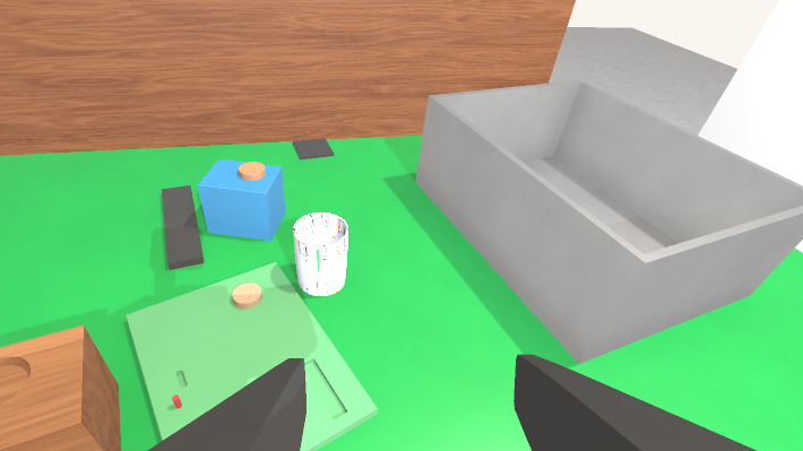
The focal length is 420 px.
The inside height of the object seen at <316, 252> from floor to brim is 6cm.
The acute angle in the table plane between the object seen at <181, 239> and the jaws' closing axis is 68°.
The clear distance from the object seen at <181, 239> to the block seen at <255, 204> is 1cm.
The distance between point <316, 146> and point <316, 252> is 29cm.
